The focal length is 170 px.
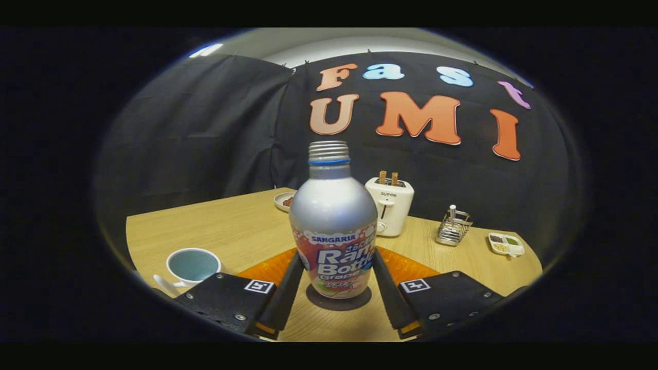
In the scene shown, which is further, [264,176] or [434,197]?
[264,176]

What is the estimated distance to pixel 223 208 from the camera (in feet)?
1.660

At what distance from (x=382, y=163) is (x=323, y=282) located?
2.299 feet

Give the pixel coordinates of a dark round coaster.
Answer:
(339, 301)

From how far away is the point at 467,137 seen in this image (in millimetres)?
515

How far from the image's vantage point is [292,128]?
2.891ft

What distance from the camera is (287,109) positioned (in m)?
0.853

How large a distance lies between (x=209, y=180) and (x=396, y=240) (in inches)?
33.80

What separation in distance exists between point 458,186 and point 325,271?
728 mm

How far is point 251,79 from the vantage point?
66.2 centimetres

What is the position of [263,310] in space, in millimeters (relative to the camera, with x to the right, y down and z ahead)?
(-33, 64, 55)

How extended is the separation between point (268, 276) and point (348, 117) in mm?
839

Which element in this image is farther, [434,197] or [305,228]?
[434,197]

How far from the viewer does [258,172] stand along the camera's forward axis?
2.827ft

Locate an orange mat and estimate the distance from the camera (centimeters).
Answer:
[267,268], 10.4 centimeters

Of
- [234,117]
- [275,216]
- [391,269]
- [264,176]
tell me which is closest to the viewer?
[391,269]

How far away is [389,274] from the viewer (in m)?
0.095

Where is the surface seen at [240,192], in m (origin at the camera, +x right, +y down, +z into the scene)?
(-0.501, 0.004, 0.806)

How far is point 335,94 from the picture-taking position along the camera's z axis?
2.508ft
